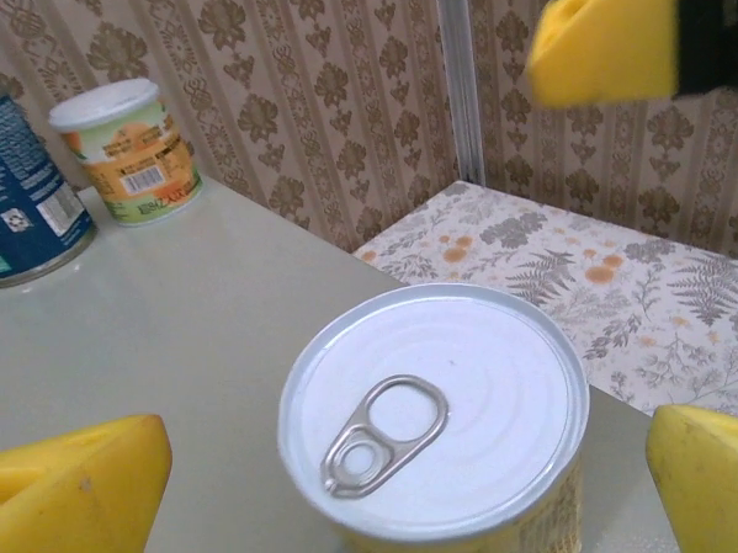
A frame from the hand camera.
Q: If the image were rotated 180 degrees, which side of the pale lid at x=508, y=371 would the blue can at x=47, y=227 be on, left or right?
A. left
B. right
A: B
Q: Which of the yellow can at x=118, y=128 or the pale lid could be slid right, as the camera sees it, without getting any closer to the other?
A. the pale lid
B. the yellow can
A: A
Q: A puck slides from the blue can at x=47, y=227 horizontally toward the right border of the image. Will it go over the image's central vertical line?
A. yes
B. no
A: A
Q: Relative to the blue can at x=47, y=227, does the pale lid belong to the foreground or the background of the shot?
A. the background
B. the foreground
A: B
Q: To reach the yellow can at x=118, y=128 from the image centre, should the gripper move towards or away from the image's left edge?
A. away from
B. towards
A: B
Q: First claim: the blue can at x=47, y=227 is closer to the camera than the pale lid. Second claim: the pale lid is closer to the camera than the blue can at x=47, y=227. Which should be rejected, the second claim or the first claim?
A. the second claim
B. the first claim
A: B
